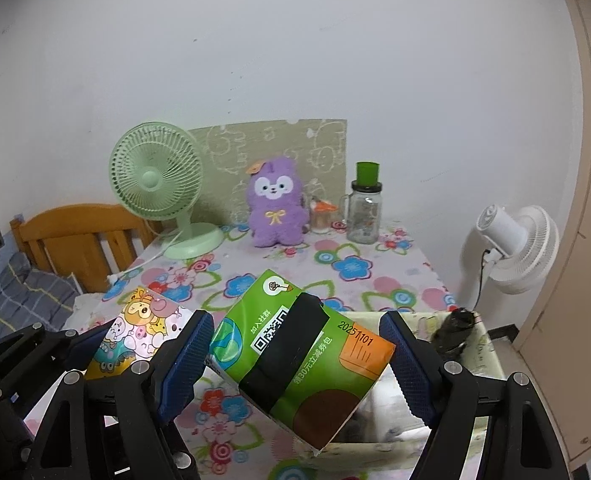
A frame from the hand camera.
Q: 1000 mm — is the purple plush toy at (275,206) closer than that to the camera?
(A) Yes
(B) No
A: A
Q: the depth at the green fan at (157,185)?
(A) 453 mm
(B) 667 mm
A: A
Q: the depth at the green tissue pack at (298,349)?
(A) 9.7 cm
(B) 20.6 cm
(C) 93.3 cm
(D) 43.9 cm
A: A
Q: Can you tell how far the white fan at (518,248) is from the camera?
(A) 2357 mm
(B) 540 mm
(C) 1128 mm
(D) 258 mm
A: B
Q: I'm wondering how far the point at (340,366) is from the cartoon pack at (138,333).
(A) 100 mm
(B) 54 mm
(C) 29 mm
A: A
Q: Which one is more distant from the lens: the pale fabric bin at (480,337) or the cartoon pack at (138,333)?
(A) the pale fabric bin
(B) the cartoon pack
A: A
